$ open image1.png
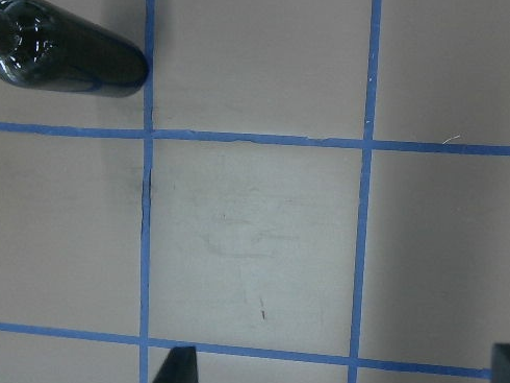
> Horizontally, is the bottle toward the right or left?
left
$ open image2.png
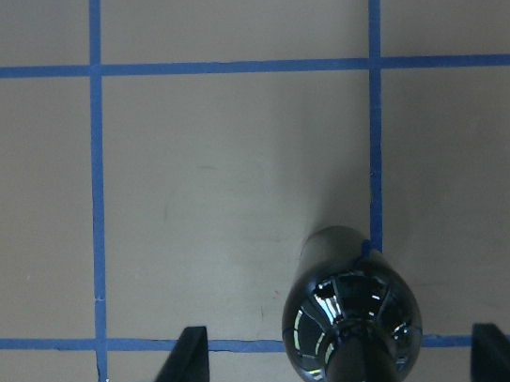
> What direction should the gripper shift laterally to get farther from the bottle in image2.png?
left
